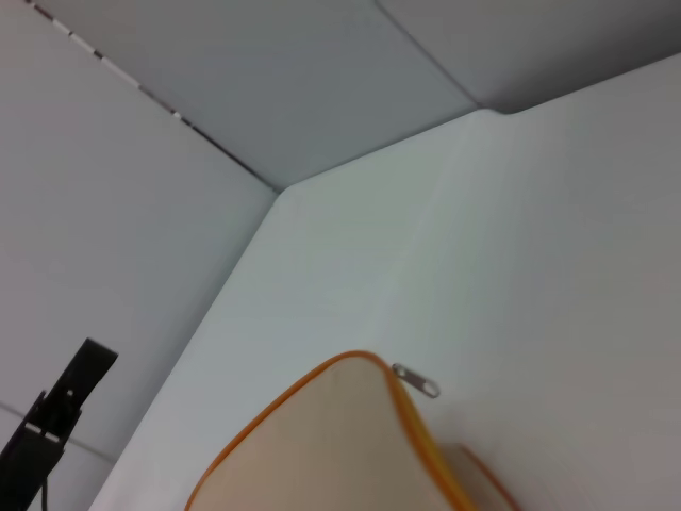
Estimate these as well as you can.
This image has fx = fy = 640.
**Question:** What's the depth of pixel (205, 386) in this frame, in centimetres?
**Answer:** 69.5cm, roughly.

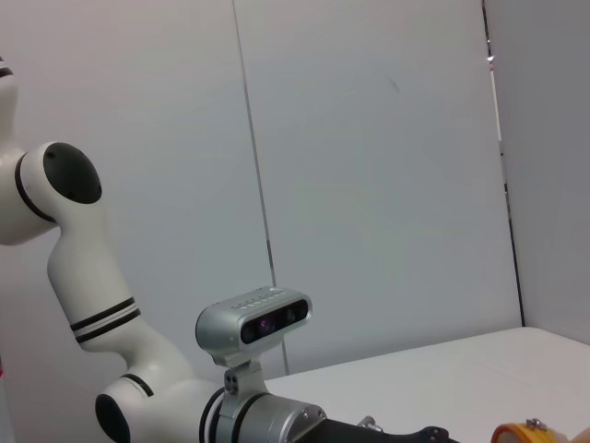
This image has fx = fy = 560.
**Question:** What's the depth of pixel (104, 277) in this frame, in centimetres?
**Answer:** 46.9cm, roughly.

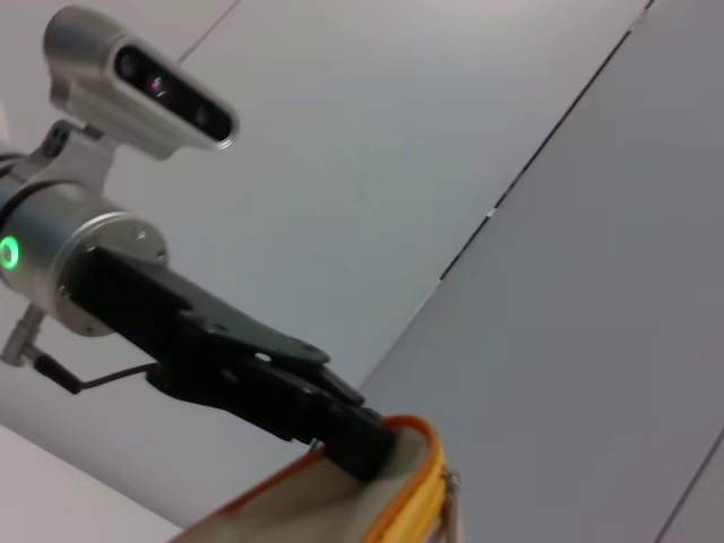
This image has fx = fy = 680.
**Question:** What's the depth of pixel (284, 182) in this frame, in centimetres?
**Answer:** 77.5cm, roughly.

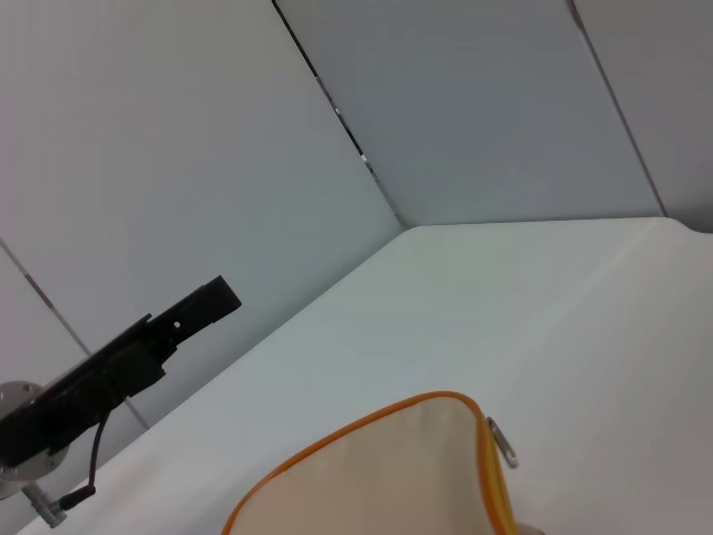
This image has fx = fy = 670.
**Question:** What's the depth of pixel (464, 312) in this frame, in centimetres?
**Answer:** 60.5cm, roughly.

